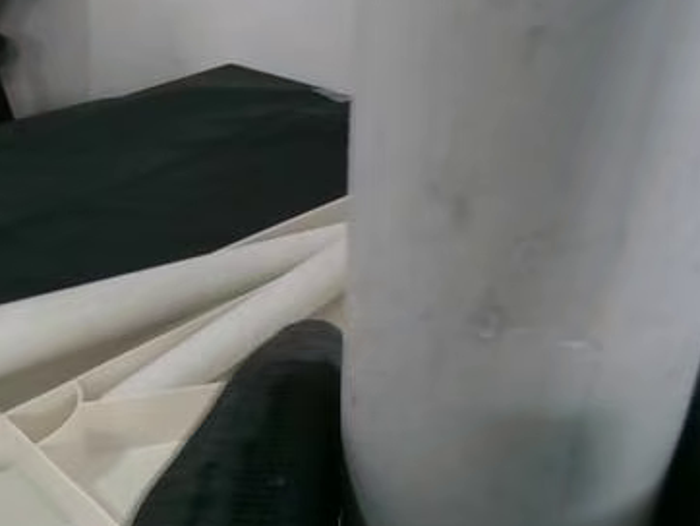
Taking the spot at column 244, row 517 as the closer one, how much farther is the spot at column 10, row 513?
~277 mm.
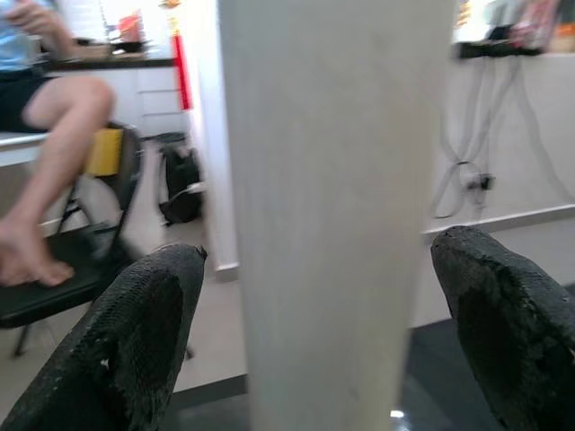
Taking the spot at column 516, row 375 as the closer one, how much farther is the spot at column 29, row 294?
~723 mm.
